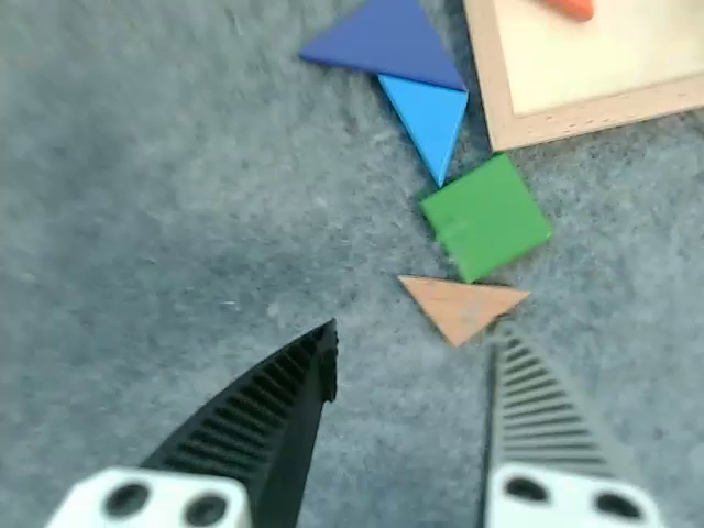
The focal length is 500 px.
Length of the straight line joining the tan triangle @ (461, 307) and the green square @ (486, 217) (centimetres)? The distance is about 3.5 centimeters.
Looking at this photo, is the tan triangle @ (461, 307) farther from the camera than the spot at pixel (140, 307)? Answer yes or no. no
what depth is the green square @ (486, 217) at
Answer in centimetres. Its depth is about 18.6 centimeters.
